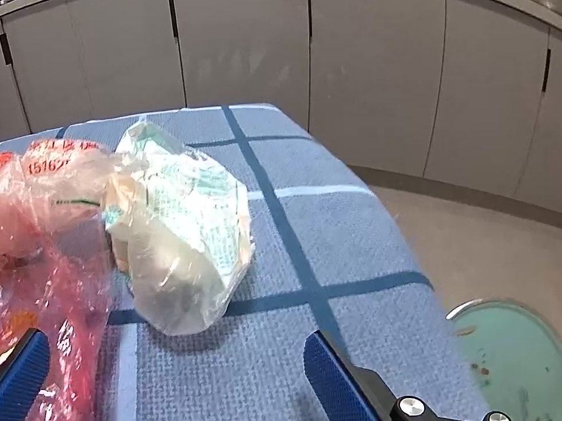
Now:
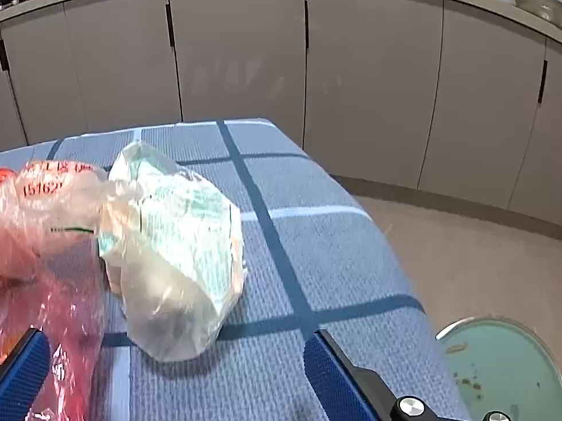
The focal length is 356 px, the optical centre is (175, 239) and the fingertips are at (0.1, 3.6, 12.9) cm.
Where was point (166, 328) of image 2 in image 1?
[174, 301]
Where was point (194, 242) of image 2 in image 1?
[201, 218]
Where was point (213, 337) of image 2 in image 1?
[221, 310]
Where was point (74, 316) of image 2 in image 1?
[81, 292]
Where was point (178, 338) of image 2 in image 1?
[186, 311]
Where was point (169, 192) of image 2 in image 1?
[175, 170]
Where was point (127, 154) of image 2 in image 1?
[133, 133]
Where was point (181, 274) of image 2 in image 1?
[189, 247]
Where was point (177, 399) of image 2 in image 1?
[185, 374]
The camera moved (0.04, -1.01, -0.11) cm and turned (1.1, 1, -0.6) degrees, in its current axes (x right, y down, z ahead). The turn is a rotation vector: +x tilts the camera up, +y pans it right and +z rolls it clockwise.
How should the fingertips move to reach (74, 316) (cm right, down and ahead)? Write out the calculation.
In image 1: (81, 292)
Lens distortion: too large to triangulate
Depth by eye ≈ 16.7 cm
Right of the camera ≈ -4.9 cm
Down from the camera ≈ 3.8 cm
Offset = (right, down, depth) − fingertips = (-4.9, 3.8, 16.7) − (0.1, 3.6, 12.9) = (-5.0, 0.2, 3.8) cm
Is that point where the fingertips would close? no
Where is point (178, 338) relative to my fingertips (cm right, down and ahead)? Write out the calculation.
In image 1: (186, 311)
Lens distortion: too large to triangulate
Depth by eye ≈ 16.0 cm
Right of the camera ≈ 0.1 cm
Down from the camera ≈ 4.6 cm
Offset = (right, down, depth) − fingertips = (0.1, 4.6, 16.0) − (0.1, 3.6, 12.9) = (0.0, 1.0, 3.1) cm
Is that point where the fingertips would close? no
